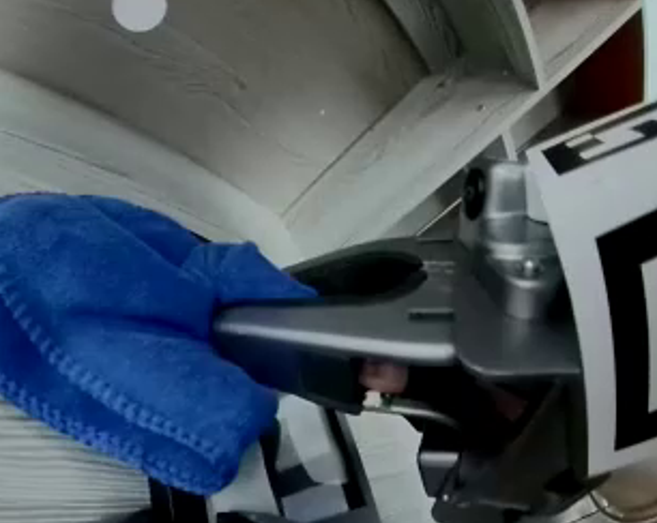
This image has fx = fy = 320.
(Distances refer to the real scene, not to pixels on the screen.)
Query: Based on this photo, what's the distance between the spot at pixel [136, 183] and the spot at pixel [67, 121]? Roughly is fine.
Result: about 4 inches
Query: is the spot at pixel [280, 251] behind the spot at pixel [368, 384] depth-wise
Yes or no?
Result: yes
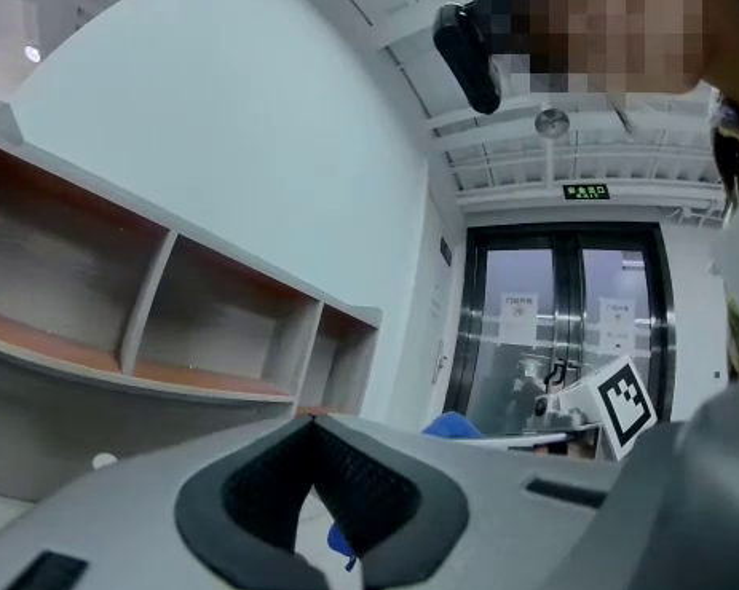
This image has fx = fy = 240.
Query: Based on this photo, what's the distance between the spot at pixel [434, 115] and the cloth @ [450, 421]? Roughly is fine.
Result: about 79 inches
Query: is the cloth @ [450, 421] behind the spot at pixel [503, 318] depth-wise
Yes or no?
Result: no
